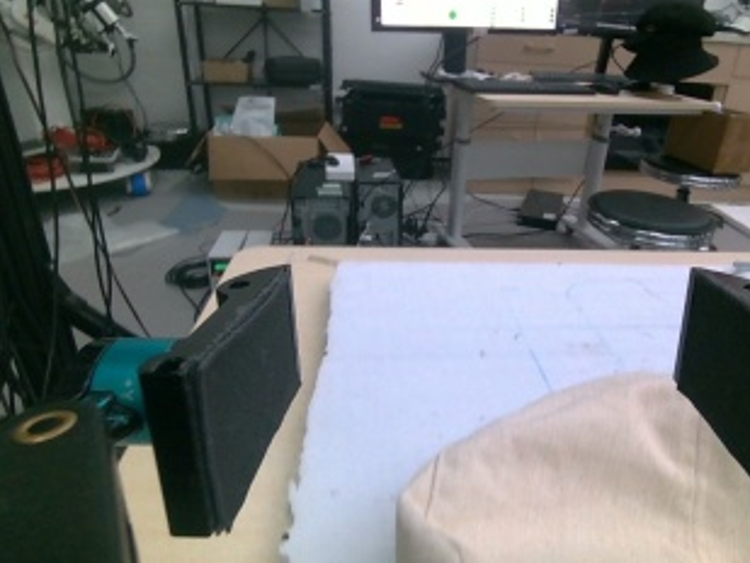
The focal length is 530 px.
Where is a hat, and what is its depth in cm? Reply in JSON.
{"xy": [673, 23], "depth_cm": 153.8}
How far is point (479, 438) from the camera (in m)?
0.20
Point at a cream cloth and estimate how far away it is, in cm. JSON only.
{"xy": [598, 479], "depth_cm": 20.0}
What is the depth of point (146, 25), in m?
2.72
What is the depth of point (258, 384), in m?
0.08
